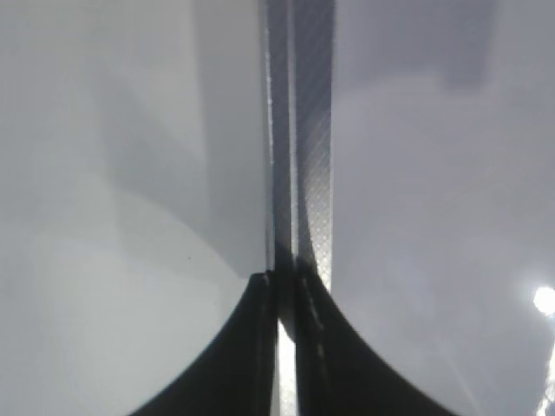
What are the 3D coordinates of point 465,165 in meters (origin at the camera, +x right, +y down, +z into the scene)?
(0.048, -0.007, 0.111)

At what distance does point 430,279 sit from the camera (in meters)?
0.12

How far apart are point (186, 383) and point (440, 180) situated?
3.08 inches

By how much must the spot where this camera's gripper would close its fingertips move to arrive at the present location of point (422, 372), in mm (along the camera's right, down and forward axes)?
(43, 20, 15)

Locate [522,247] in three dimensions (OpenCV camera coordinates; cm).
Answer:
(6.9, 1.5, 12.1)

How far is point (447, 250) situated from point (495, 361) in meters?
0.05

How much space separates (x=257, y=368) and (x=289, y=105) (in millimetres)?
58

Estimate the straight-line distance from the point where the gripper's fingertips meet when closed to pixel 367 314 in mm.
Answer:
23

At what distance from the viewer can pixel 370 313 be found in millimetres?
123

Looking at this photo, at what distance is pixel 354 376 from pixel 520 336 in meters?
0.09

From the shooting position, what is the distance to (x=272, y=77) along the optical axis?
98 mm

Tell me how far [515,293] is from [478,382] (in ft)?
0.11

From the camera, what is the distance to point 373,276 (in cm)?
11.9

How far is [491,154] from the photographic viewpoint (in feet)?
0.36

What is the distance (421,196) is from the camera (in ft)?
0.37

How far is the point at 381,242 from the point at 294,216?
25 millimetres

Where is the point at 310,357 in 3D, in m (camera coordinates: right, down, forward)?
(0.006, 0.031, 0.081)

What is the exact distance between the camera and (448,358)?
5.22 inches

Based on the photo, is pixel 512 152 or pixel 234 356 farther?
pixel 512 152

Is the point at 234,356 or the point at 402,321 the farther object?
the point at 402,321

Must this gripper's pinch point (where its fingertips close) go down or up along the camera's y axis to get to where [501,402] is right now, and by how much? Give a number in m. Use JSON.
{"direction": "down", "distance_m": 0.034}

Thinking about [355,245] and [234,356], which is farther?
[355,245]

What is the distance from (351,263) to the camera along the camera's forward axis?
0.12 m

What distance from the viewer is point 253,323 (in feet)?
0.29
